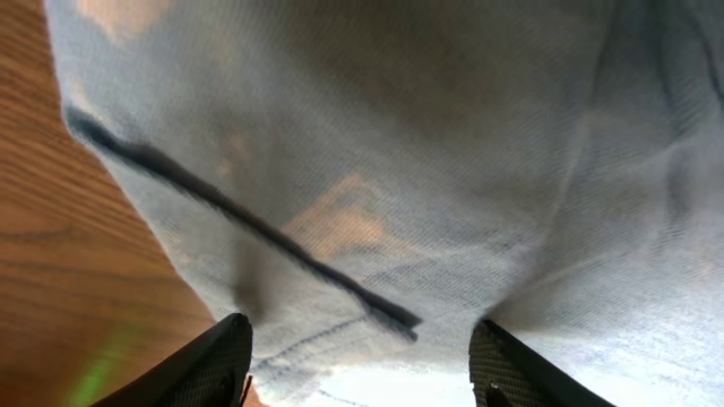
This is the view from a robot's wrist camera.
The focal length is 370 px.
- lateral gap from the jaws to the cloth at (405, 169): 0.9 cm to the right.
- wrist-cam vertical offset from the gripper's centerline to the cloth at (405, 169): 4.8 cm up.
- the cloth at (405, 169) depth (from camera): 6.9 cm.
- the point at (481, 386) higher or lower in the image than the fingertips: Lower.
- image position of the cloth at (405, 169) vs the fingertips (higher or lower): Higher.
